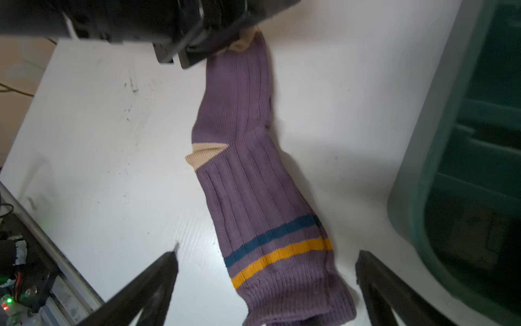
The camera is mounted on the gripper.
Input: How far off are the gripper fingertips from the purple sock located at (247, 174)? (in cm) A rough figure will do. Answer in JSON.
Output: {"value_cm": 10}
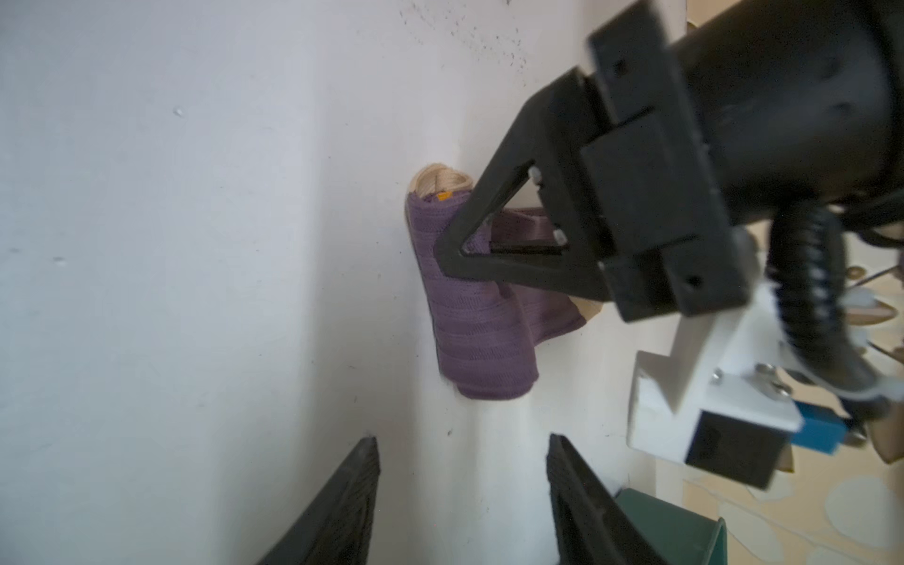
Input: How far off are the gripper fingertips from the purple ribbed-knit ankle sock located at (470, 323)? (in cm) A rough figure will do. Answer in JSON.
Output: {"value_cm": 6}
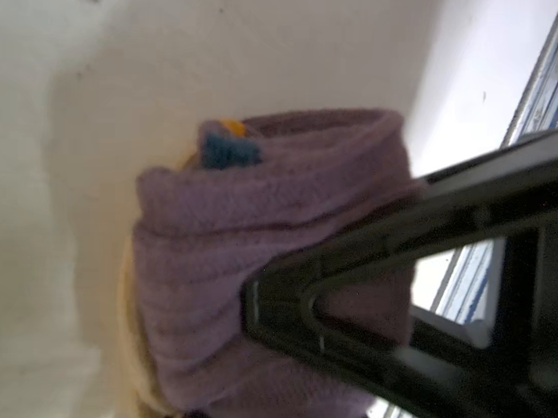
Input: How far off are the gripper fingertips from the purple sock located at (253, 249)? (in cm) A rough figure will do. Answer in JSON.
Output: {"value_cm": 5}
